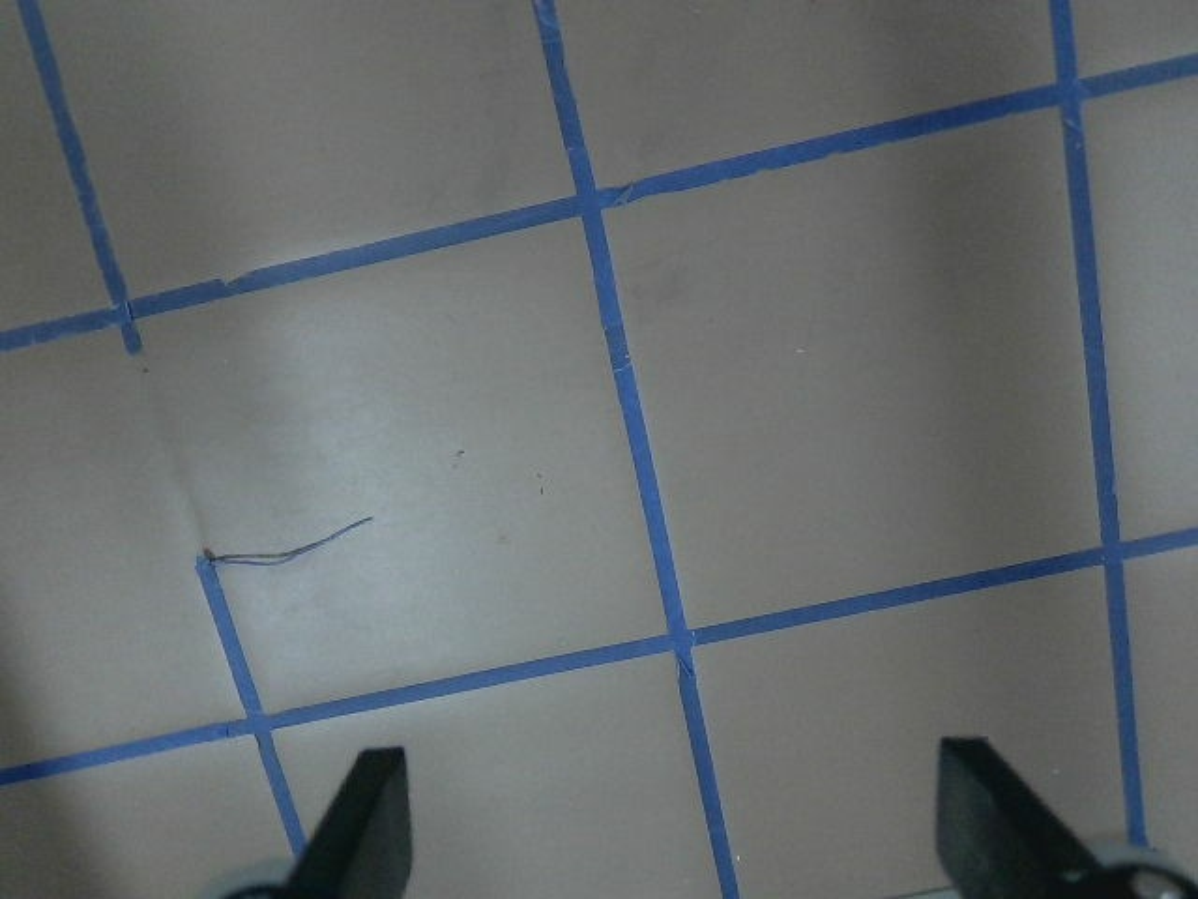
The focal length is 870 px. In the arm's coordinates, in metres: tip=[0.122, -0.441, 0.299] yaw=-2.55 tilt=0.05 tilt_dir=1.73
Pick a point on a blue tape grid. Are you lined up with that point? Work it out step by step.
Blue tape grid: pixel (1071, 92)
Spot straight below the gripper: (638, 469)
Gap right in the picture ≈ 0.213 m
Gap up in the picture ≈ 0.183 m
Picture right, in the arm's axes = (cos(yaw), sin(yaw)) = (cos(-2.55), sin(-2.55)) = (-0.830, -0.558)
Picture up, in the arm's axes = (-sin(yaw), cos(yaw)) = (0.558, -0.830)
Move = gap right * picture right + gap up * picture up = 0.213 * (-0.830, -0.558) + 0.183 * (0.558, -0.830) = (-0.075, -0.271) m
New position = tip + move = (0.122, -0.441) + (-0.075, -0.271) = (0.047, -0.712) m
Length of the move = sqrt((-0.075)^2 + (-0.271)^2) = 0.281 m
Lined up (within 0.02 m)? 0.281 >= 0.02, so no
